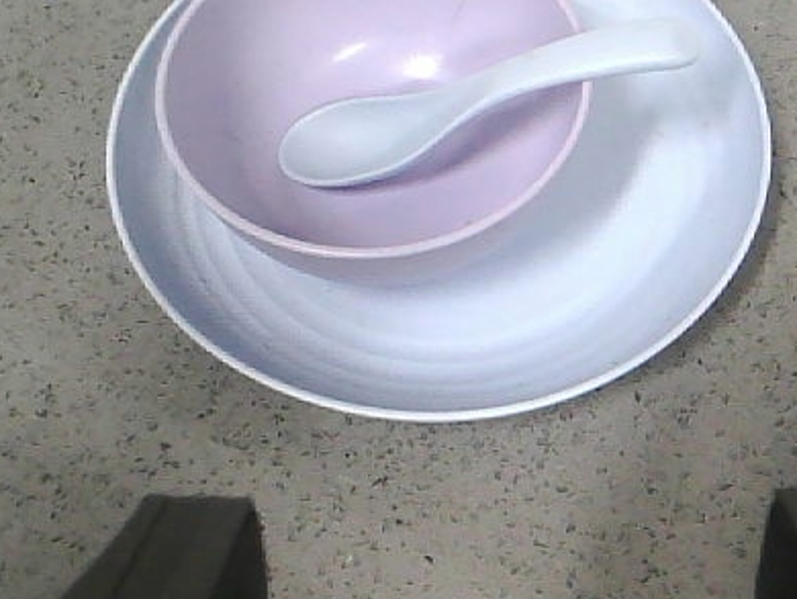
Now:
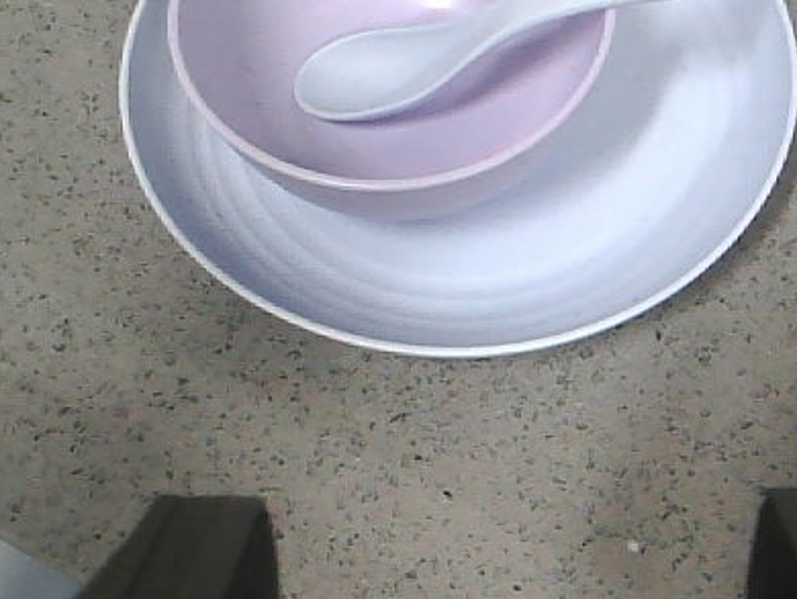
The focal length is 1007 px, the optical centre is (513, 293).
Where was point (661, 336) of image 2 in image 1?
[640, 398]
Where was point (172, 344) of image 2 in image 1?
[154, 409]
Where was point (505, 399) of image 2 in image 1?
[486, 462]
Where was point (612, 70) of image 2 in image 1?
[590, 136]
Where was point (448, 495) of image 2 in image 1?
[429, 560]
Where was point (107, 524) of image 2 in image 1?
hidden
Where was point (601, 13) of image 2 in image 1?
[578, 84]
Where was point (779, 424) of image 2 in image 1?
[757, 485]
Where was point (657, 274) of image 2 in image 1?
[635, 338]
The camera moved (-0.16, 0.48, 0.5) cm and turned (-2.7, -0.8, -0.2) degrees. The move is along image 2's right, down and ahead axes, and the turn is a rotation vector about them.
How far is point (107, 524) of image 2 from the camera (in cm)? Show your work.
Match in image 1: hidden, so can't triangulate
Depth by eye ~ 29.8 cm
